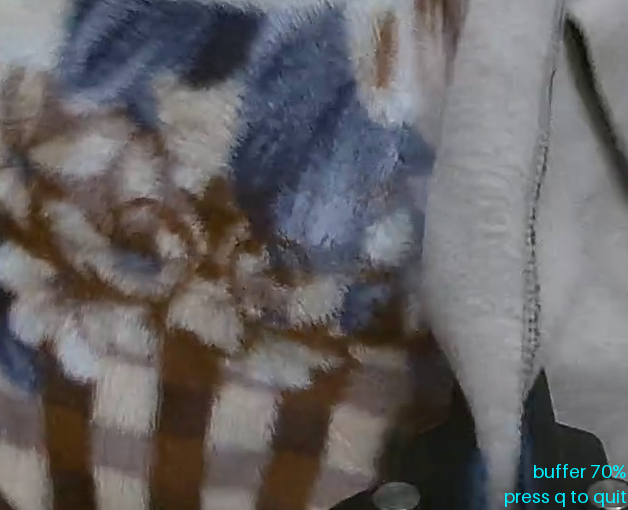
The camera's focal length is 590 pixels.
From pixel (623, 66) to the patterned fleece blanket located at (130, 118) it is 11.4cm.
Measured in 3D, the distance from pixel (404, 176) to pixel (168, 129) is 5.5cm.
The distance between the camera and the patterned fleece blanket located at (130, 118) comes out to 12.4cm.
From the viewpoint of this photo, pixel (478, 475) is 8.6cm away.
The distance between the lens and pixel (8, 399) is 14.1cm.
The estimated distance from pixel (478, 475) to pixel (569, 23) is 9.9cm.
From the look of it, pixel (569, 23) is 11.5cm from the camera.
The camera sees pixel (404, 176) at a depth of 12.9cm.
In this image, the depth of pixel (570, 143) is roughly 12.4cm.
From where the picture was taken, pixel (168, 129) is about 12.5cm away.
